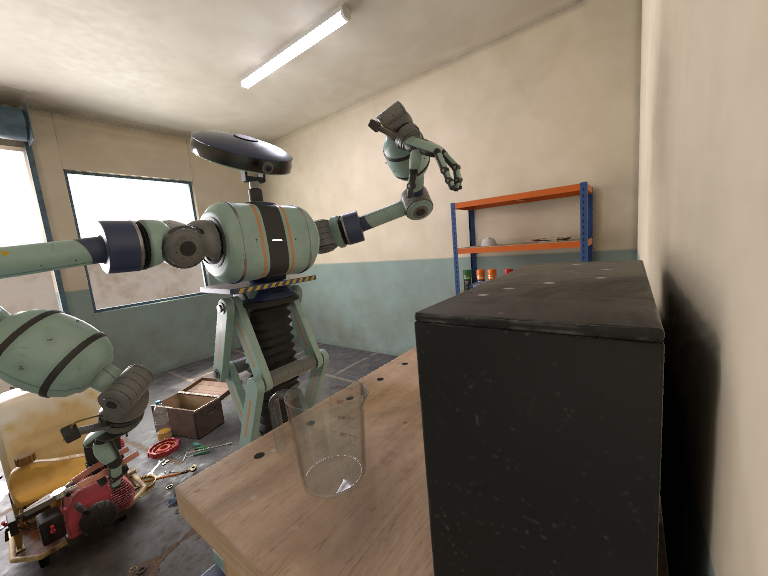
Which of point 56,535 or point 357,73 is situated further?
point 357,73

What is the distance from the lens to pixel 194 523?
1.603 ft

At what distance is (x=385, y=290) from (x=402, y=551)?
3139 mm

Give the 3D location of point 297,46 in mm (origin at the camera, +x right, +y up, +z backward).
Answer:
(-601, 1679, -2244)

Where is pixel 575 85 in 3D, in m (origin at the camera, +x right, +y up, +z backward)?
(1.316, 1.392, -2.218)

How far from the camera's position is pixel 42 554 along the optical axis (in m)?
1.355

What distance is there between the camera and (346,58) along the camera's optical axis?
2.539m

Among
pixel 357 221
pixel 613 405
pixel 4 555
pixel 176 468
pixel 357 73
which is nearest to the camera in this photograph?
pixel 613 405

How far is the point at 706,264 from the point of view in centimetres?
19.9

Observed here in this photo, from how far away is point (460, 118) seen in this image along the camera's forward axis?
272.3 cm

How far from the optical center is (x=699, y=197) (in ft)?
0.731

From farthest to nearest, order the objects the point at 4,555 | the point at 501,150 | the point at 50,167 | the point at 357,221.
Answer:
the point at 50,167
the point at 501,150
the point at 4,555
the point at 357,221

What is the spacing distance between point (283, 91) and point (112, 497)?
3.165 m

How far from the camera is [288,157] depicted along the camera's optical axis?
3.096ft

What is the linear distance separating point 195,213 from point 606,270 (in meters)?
4.555

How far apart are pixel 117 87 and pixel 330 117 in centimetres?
186.1

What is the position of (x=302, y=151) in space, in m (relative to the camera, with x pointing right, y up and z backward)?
(-0.992, 1.661, -3.927)

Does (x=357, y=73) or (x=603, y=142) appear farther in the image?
(x=357, y=73)

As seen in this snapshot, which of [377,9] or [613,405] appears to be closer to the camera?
[613,405]

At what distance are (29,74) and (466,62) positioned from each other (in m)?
3.305

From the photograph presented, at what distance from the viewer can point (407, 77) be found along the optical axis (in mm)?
2919

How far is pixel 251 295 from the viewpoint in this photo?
2.982 ft

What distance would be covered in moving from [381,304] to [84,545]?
2680 millimetres
